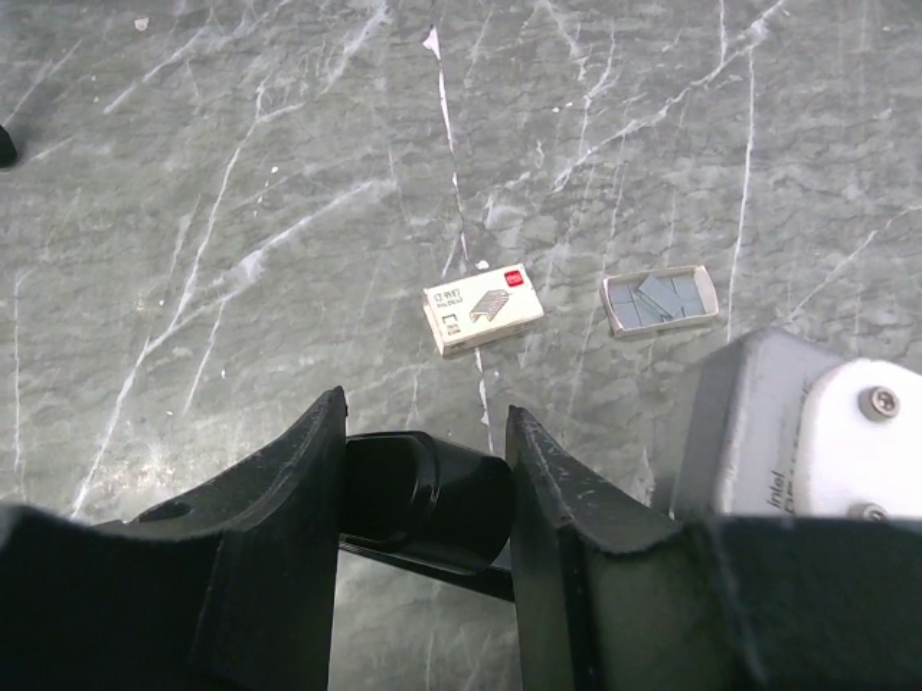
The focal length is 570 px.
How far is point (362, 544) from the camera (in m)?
0.132
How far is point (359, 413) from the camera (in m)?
0.271
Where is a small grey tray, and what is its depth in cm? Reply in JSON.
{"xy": [654, 301], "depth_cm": 29.5}
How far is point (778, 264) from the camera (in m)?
0.326
